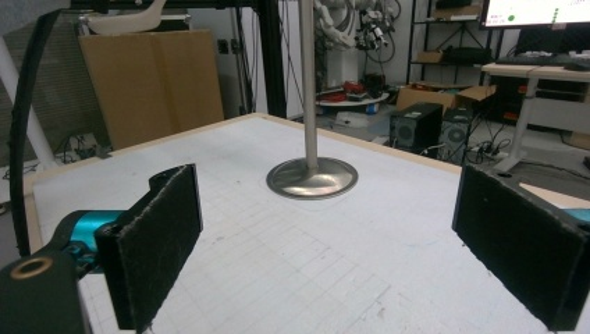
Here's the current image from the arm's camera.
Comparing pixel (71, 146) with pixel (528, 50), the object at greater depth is pixel (528, 50).
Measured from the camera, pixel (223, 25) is 7.3 ft away.
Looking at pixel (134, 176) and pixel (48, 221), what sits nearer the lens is pixel (48, 221).
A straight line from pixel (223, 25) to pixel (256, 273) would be 7.5 ft long.
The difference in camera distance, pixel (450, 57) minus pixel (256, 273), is 8.5 ft.
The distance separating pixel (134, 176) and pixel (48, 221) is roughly 0.5 ft.
